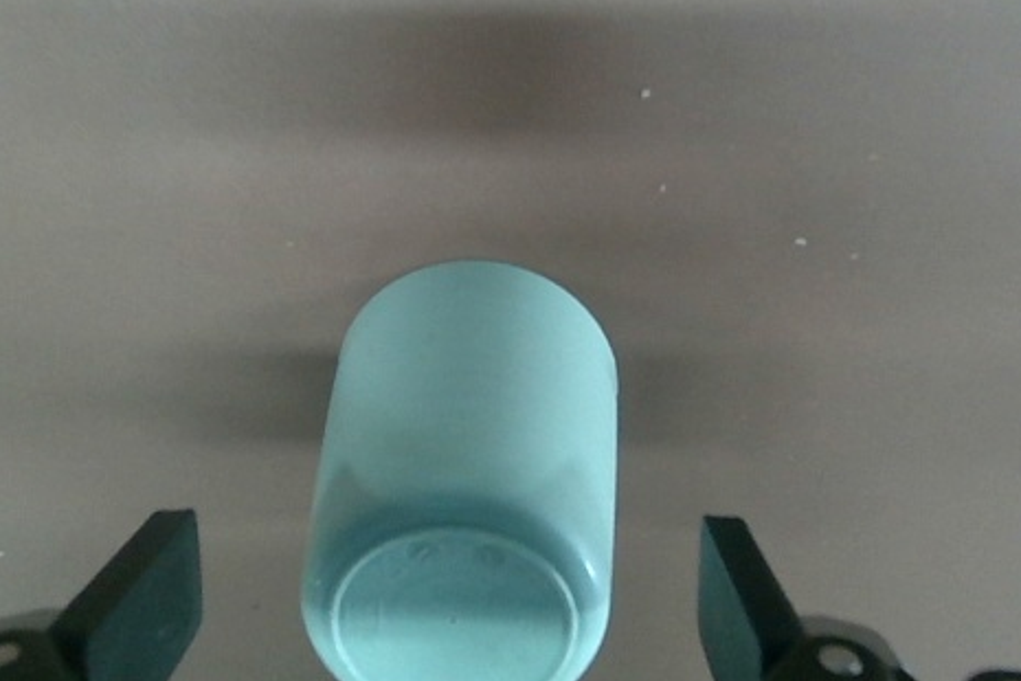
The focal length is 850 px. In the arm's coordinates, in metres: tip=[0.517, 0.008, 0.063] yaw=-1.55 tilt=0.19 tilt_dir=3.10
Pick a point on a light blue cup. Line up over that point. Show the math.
Light blue cup: pixel (457, 570)
Going straight down, the gripper lands at: (459, 536)
Offset right in the picture ~ 0.002 m
Offset up in the picture ~ 0.009 m, ignoring height (the point only appears below the landing spot because of the viewpoint)
Picture right, in the arm's axes = (cos(yaw), sin(yaw)) = (cos(-1.55), sin(-1.55)) = (0.021, -1.000)
Picture up, in the arm's axes = (-sin(yaw), cos(yaw)) = (1.000, 0.021)
Move = offset right * picture right + offset up * picture up = 0.002 * (0.021, -1.000) + 0.009 * (1.000, 0.021) = (0.009, -0.002) m
New position = tip + move = (0.517, 0.008) + (0.009, -0.002) = (0.526, 0.006) m
Length of the move = sqrt(0.009**2 + (-0.002)**2) = 0.009 m
Lined up before moving (within 0.02 m)? 0.009 < 0.02, so yes
